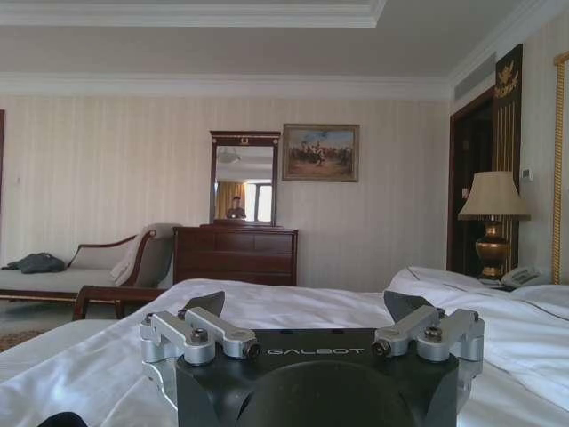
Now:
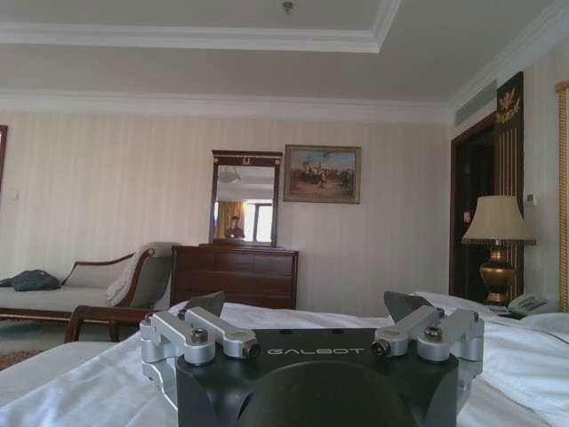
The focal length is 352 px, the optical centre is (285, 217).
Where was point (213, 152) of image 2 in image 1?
[211, 133]
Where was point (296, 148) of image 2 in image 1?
[294, 127]
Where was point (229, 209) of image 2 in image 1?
[230, 189]
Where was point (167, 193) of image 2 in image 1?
[167, 175]
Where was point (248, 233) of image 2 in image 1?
[249, 213]
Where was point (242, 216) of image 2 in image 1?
[243, 196]
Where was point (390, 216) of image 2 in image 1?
[389, 194]
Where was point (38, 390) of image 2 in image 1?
[49, 361]
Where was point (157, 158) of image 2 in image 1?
[156, 140]
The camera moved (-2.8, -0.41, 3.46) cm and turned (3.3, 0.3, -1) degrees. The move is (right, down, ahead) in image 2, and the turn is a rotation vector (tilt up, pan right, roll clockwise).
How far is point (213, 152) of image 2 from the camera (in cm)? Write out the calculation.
Same point in image 1: (211, 133)
Lens distortion: small
Without the rotation = (211, 133) rotated by (-3.3, -0.3, 1) degrees = (211, 153)
Parallax in x = 211 − 213 = -2 px, too small to triangulate
Depth ≈ 360.9 cm
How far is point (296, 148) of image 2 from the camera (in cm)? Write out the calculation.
Same point in image 1: (294, 127)
Lens distortion: small
Without the rotation = (294, 127) rotated by (-3.3, -0.3, 1) degrees = (293, 148)
Parallax in x = 293 − 296 = -3 px, too small to triangulate
Depth ≈ 369.3 cm
